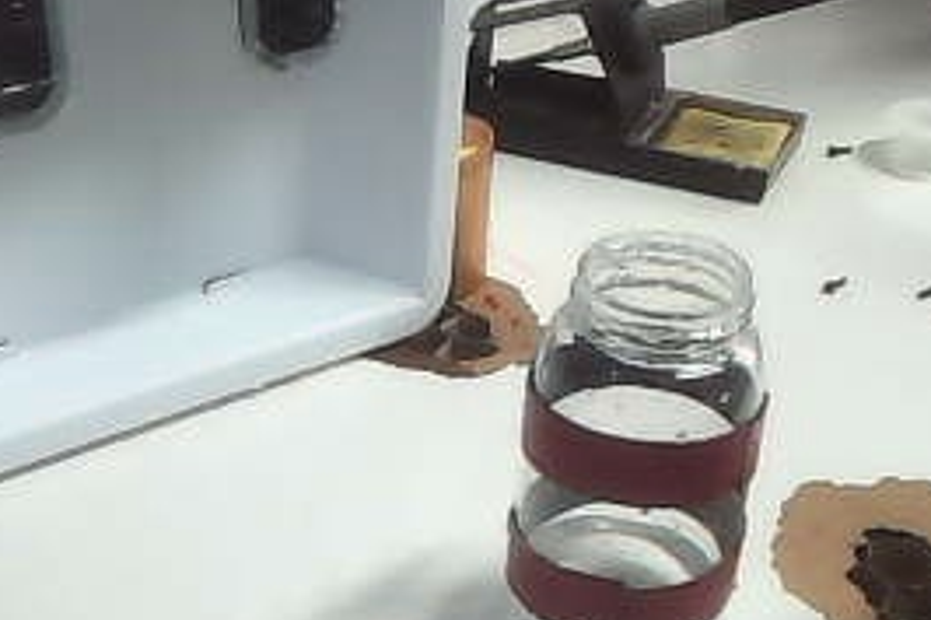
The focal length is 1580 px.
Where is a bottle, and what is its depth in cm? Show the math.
Location: (649, 394)
Opposite edges: (528, 451), (745, 489)
Apparent size = sqrt((745 - 528)^2 + (489 - 451)^2) = 220 px
Real size: about 5.8 cm
Depth = focal length * real size / apparent size = 1580 * 5.8 / 220 = 41.7 cm
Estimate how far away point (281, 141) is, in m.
0.599
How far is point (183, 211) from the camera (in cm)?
59.2
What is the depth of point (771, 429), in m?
0.580
